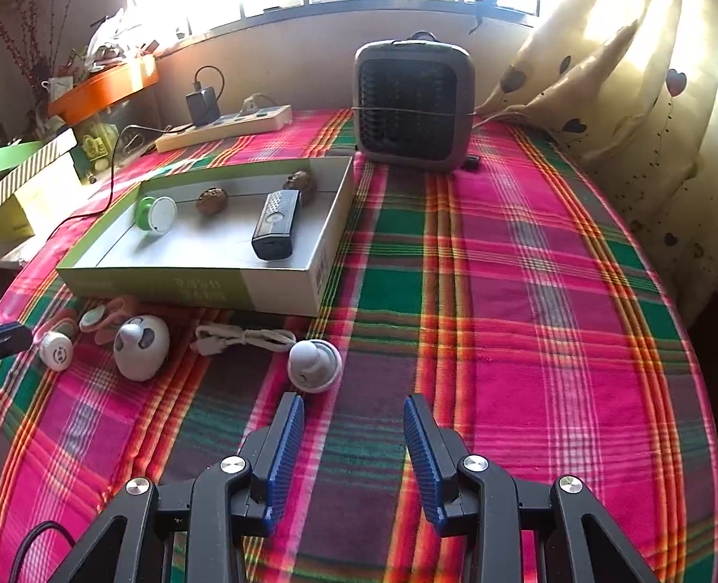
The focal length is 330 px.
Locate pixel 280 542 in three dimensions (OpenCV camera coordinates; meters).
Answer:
(-0.032, 0.102, 0.102)

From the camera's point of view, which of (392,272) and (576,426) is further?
(392,272)

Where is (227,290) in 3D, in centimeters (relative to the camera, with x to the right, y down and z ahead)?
(-7.5, -0.2, 17.7)

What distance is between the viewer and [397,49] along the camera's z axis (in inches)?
9.28

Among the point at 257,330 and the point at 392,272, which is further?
the point at 392,272

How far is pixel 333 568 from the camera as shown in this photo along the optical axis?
0.094 meters

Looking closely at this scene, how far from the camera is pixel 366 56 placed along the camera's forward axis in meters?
0.250

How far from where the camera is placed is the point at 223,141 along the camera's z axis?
18.06 inches

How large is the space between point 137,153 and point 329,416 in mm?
726

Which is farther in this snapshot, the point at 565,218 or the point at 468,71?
the point at 565,218

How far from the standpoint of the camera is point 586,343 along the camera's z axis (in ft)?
0.531

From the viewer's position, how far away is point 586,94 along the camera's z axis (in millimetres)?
333

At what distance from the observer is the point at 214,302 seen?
0.187m

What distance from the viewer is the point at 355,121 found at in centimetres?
30.2

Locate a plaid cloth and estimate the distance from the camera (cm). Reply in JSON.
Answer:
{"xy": [539, 261], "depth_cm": 21.4}

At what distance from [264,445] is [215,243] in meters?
0.203

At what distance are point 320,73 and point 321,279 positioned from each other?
53.8cm

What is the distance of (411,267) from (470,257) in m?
0.044
